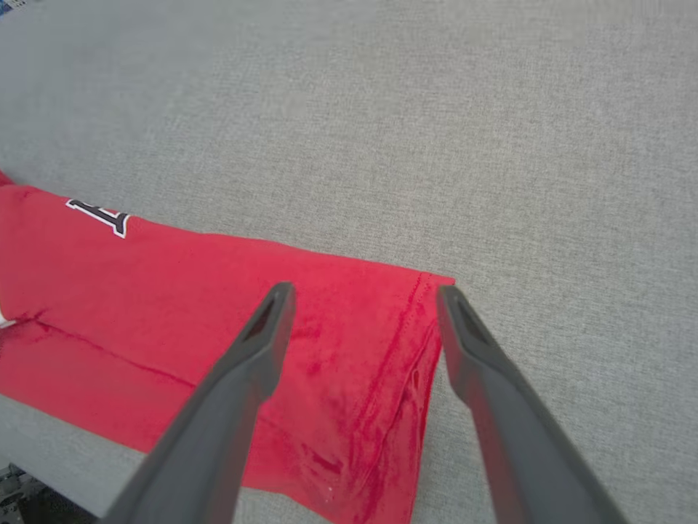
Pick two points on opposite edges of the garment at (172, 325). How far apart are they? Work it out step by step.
Real span ≈ 13.1 cm
Opposite edges: (140, 449), (197, 234)
Span in the image = sqrt((197 - 140)^2 + (449 - 234)^2) = 222 px
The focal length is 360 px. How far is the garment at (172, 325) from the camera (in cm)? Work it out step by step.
Distance = focal length * real span / span in the image = 360 * 13.1 / 222 = 21.2 cm
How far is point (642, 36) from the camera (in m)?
0.222
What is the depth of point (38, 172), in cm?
29.5
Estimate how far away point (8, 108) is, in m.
0.343
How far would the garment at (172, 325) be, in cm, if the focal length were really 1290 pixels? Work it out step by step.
Distance = focal length * real span / span in the image = 1290 * 13.1 / 222 = 76.1 cm
